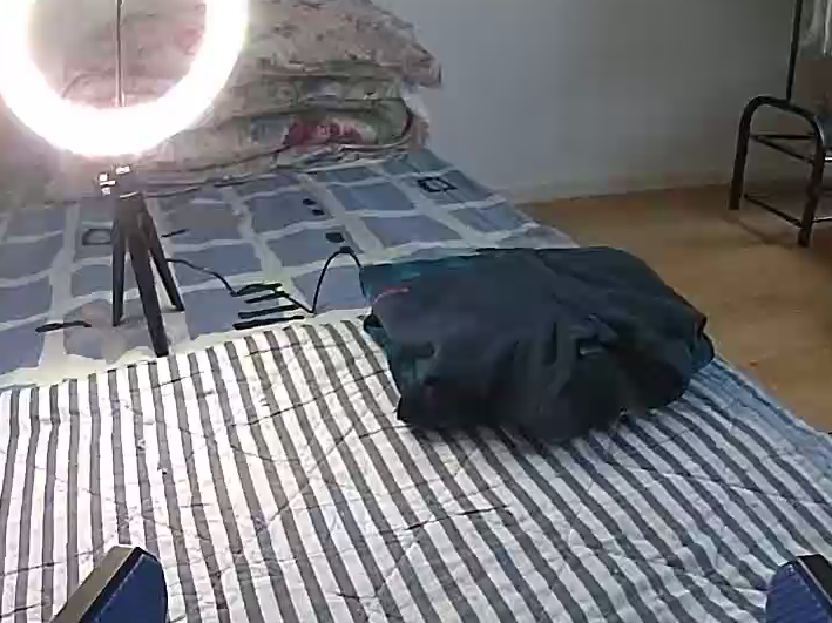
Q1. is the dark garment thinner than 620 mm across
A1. Yes.

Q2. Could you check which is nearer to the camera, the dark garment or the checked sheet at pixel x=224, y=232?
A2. The dark garment.

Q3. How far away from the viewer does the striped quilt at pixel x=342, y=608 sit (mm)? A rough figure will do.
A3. Approximately 467 mm.

